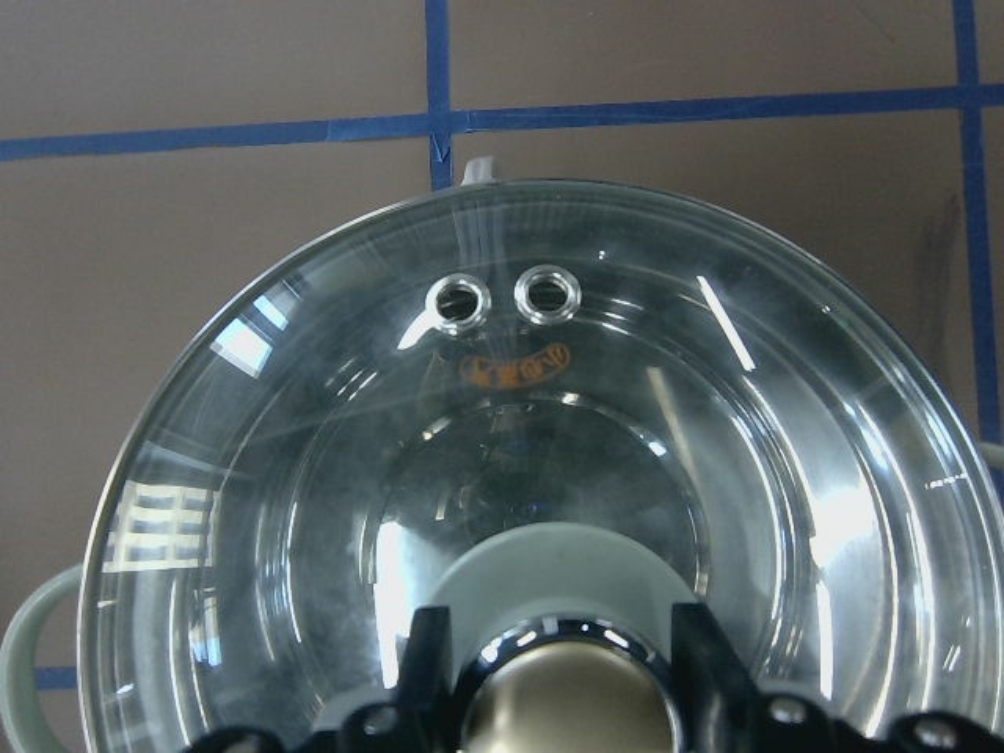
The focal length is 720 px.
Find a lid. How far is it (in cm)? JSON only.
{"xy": [479, 361], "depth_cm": 26.8}
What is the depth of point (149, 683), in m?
0.195
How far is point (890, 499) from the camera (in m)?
0.199
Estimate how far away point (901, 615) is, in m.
0.203
